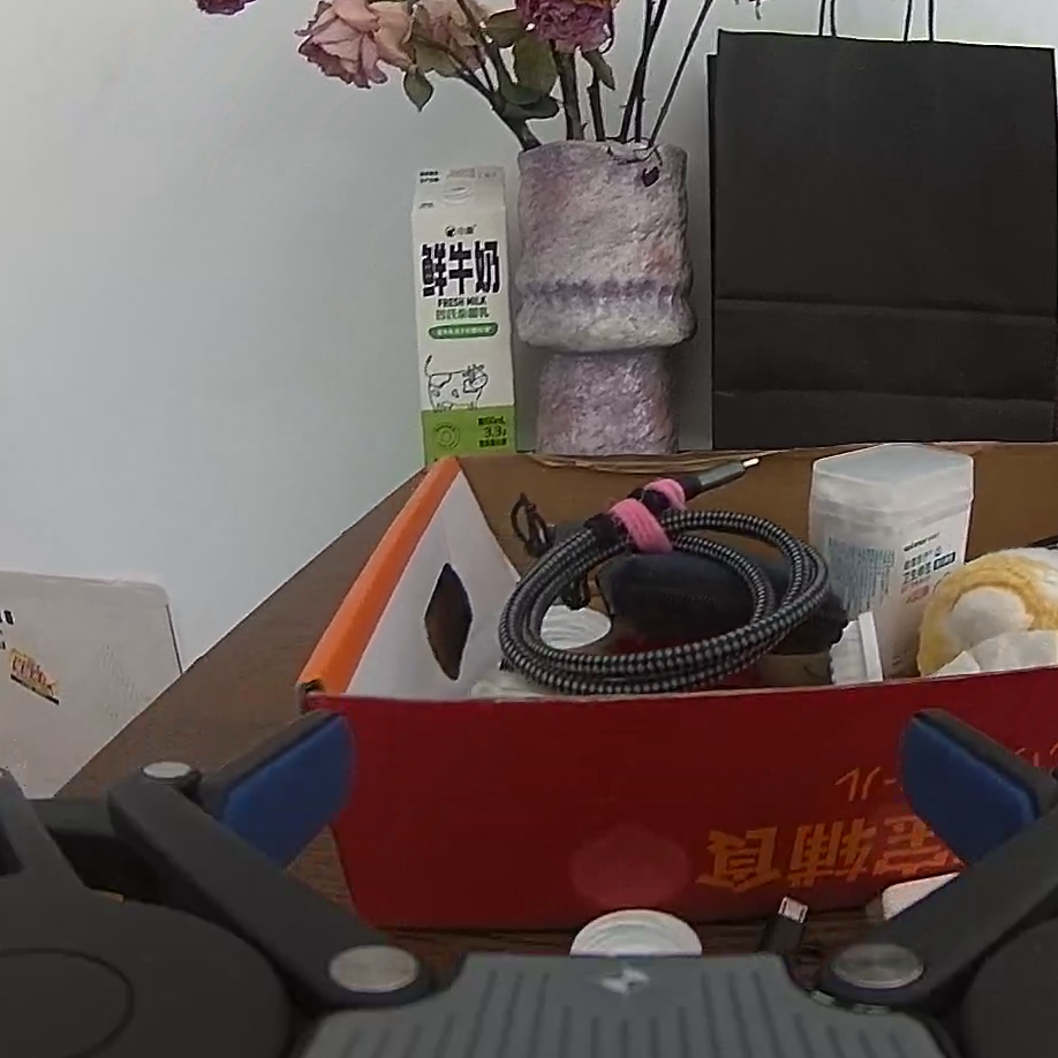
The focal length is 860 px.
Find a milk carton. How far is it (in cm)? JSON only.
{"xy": [459, 214], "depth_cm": 61.3}
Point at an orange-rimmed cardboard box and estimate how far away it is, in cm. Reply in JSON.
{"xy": [708, 802], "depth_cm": 18.5}
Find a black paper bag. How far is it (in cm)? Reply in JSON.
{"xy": [881, 178], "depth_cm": 56.5}
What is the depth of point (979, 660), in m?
0.25
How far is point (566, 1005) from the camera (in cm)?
5.5
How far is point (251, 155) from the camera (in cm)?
70.4
